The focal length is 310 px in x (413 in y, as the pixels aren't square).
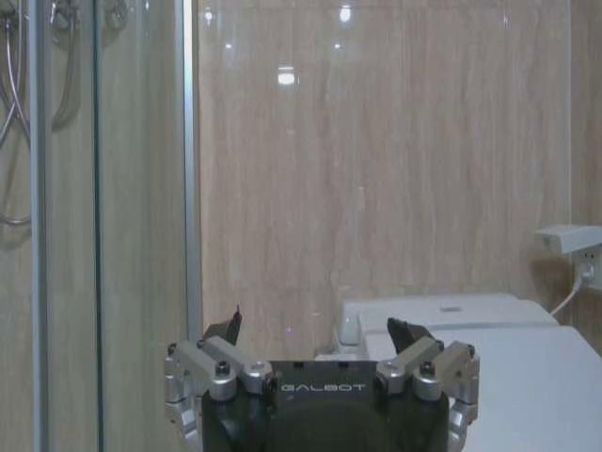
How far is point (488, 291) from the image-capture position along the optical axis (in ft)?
2.781

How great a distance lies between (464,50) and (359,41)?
311 mm

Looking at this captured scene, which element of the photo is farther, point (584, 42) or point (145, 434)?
point (584, 42)

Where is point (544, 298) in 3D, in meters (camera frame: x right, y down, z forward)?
(0.680, 0.142, 0.845)

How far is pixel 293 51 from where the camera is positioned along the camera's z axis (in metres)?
0.859

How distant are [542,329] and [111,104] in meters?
0.775

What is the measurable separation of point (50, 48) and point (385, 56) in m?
0.766

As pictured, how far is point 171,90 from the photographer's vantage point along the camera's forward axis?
76.9cm

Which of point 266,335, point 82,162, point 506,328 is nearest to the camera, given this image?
point 82,162

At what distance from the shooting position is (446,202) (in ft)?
2.829

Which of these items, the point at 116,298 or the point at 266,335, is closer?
the point at 116,298

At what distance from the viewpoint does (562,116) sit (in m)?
0.875

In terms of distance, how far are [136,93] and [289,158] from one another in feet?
1.285

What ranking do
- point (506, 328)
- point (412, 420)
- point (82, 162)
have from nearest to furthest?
point (412, 420)
point (82, 162)
point (506, 328)

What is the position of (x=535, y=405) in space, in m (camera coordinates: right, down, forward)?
(0.335, 0.186, 0.432)

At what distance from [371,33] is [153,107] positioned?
1.988 feet

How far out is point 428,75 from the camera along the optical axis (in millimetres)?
880

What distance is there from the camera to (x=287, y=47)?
0.858m

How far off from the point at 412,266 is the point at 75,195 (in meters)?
0.766

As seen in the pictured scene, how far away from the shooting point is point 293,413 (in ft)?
0.403

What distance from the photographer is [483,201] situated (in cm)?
86.1

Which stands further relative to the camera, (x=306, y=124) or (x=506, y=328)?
(x=306, y=124)

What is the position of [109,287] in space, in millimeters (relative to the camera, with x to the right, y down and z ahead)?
(-290, 64, 462)
